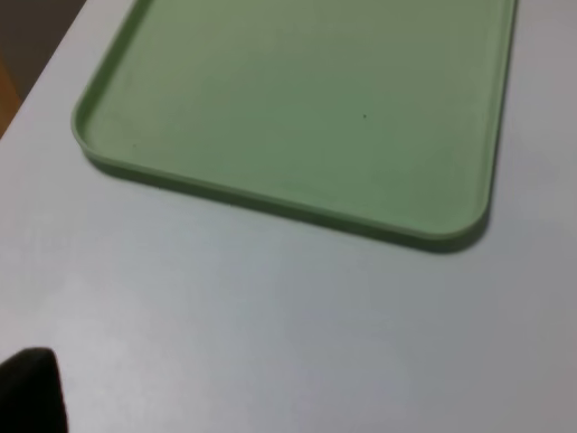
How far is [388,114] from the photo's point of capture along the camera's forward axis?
1.515ft

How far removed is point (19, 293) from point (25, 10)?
705 millimetres

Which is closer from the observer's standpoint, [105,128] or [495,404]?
[495,404]

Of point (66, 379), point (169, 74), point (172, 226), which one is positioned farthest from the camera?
point (169, 74)

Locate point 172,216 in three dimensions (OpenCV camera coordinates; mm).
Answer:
(-70, 0, 416)

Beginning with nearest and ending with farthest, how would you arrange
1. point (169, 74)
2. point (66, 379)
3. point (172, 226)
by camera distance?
point (66, 379)
point (172, 226)
point (169, 74)

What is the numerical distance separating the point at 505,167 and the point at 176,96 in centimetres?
22.5

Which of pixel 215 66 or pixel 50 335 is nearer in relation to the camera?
pixel 50 335

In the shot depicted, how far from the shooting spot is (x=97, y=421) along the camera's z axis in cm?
34.9

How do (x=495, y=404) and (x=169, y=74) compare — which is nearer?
(x=495, y=404)

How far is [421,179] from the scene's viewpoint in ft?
1.420

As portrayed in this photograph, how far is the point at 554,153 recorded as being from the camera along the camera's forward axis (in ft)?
1.479

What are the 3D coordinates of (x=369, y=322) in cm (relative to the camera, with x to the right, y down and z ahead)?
(4.6, 6.0, 38.3)

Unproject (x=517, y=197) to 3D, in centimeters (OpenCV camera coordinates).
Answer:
(14.5, -1.2, 43.1)

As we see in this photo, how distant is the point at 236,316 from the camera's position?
15.06 inches

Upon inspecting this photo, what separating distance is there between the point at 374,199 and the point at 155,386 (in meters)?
0.171

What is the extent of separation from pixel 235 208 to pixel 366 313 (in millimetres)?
104

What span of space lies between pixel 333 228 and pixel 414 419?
4.76 inches

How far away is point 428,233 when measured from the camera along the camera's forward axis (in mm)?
403

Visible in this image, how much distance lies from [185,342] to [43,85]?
0.709 feet

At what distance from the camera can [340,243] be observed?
41.0 centimetres

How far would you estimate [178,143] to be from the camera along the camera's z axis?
443mm

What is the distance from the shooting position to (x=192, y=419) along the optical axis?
13.82 inches
